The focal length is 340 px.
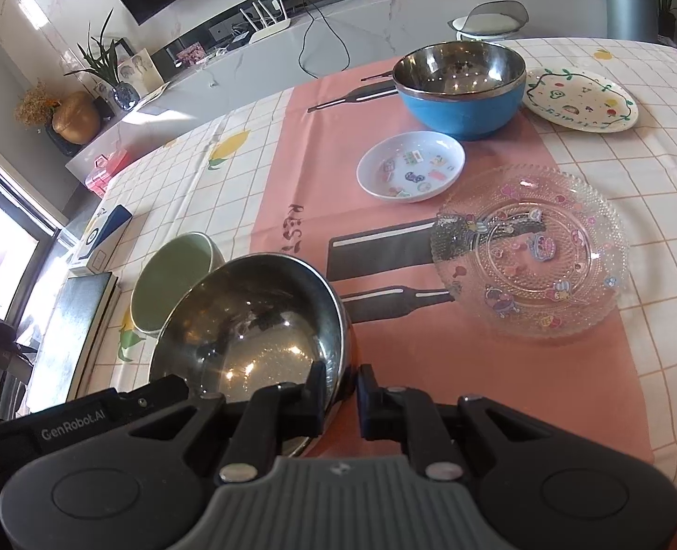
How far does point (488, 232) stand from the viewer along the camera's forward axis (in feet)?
0.788

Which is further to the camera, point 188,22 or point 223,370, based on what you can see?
point 188,22

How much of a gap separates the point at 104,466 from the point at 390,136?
1.182ft

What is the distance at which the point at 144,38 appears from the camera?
132.7cm

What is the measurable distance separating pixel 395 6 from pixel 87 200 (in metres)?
2.084

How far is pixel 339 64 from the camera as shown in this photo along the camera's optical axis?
1302mm

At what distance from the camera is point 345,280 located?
266 mm

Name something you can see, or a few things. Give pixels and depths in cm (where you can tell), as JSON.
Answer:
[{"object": "white painted plate", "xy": [580, 101], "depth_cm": 27.5}, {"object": "clear glass plate", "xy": [531, 250]}, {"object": "blue bowl", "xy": [461, 89]}, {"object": "small white plate", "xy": [412, 166], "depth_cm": 30.2}]

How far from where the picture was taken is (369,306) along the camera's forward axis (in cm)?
24.6

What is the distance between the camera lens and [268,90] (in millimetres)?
1416

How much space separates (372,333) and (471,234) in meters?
0.102

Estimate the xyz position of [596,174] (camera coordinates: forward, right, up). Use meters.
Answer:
(0.232, 0.220, 0.089)

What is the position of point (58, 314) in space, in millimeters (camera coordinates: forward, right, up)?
(381, -401, -52)

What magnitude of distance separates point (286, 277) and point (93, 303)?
1.060 feet

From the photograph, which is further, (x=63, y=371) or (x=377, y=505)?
(x=63, y=371)

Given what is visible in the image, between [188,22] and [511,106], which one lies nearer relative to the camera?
[511,106]

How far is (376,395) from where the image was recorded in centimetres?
9.5

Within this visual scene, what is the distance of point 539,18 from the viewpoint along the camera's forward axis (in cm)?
95.9
